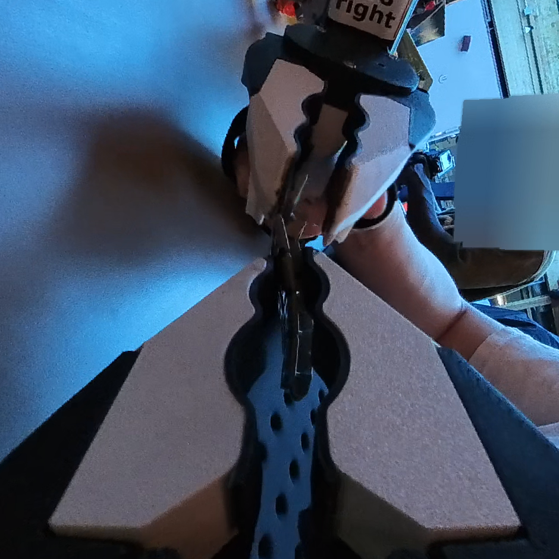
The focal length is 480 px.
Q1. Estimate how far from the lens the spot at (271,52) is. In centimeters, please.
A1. 23.0 cm

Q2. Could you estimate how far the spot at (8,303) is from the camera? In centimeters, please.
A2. 12.2 cm

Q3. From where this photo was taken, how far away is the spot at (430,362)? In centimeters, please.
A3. 9.0 cm

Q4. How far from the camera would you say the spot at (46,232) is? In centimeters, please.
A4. 14.0 cm

